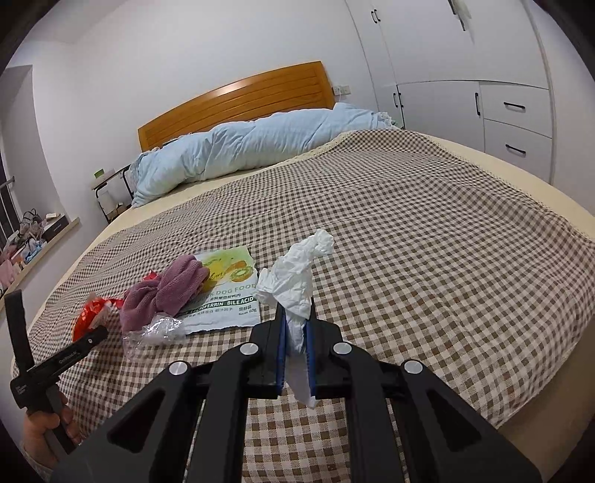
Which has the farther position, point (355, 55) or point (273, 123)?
point (355, 55)

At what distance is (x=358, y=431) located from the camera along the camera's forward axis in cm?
4.2

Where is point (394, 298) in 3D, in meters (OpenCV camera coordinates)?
(0.099, 0.053, 0.211)

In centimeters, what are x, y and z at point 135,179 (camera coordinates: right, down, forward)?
(-105.9, -43.7, 119.4)

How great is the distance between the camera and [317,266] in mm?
286

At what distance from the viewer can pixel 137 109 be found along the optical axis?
1.483 meters

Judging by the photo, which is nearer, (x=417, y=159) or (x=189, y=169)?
(x=417, y=159)

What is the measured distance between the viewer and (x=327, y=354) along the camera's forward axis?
78mm

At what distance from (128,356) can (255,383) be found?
0.860 ft

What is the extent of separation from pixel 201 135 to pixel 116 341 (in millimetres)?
1108

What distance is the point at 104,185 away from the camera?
146.6cm

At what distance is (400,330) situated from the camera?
17.8 centimetres

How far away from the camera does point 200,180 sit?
1.054 m

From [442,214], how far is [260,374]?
1.139 ft

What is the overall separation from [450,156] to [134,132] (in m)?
2.400

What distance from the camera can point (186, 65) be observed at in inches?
54.63

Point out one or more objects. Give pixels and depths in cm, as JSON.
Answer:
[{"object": "crumpled tissue", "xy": [294, 282], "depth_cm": 10.8}]

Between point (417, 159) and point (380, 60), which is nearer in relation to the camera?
point (417, 159)
